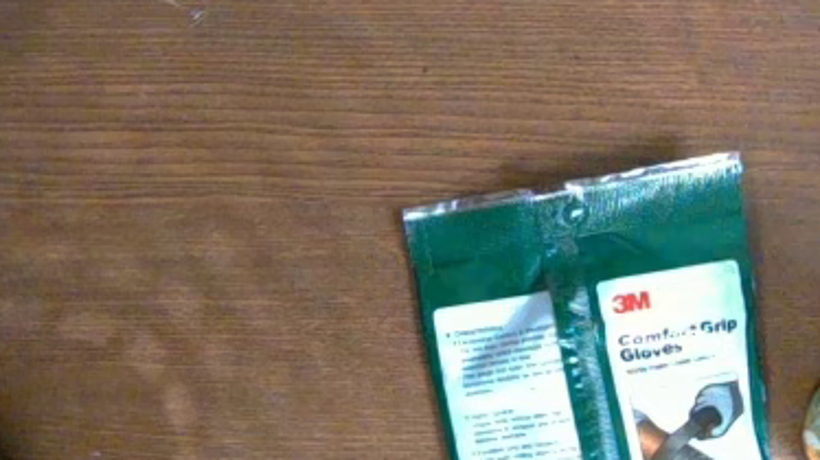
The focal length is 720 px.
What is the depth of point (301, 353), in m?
0.313
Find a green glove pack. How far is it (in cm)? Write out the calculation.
Pixel: (586, 279)
Opposite edges: (452, 446), (763, 408)
Size in the image = √((763 - 452)² + (446 - 408)²) = 313 px
True size ≈ 13.3 cm
Depth = focal length · true size / size in the image = 720 · 13.3 / 313 = 30.6 cm
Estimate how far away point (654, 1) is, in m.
0.319
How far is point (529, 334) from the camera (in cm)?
30.0
